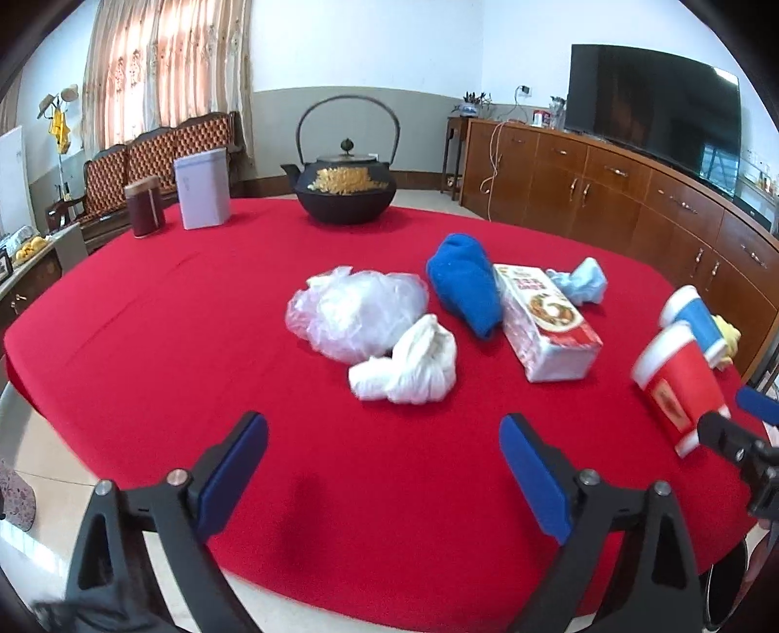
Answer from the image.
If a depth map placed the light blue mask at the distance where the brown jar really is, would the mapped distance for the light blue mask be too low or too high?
too high
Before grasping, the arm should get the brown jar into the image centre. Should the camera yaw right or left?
left
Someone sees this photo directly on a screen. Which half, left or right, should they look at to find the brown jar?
left
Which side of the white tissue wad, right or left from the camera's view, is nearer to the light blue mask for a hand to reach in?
right
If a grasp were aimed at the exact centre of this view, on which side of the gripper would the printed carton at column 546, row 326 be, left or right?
right
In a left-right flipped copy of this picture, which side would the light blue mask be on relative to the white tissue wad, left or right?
left
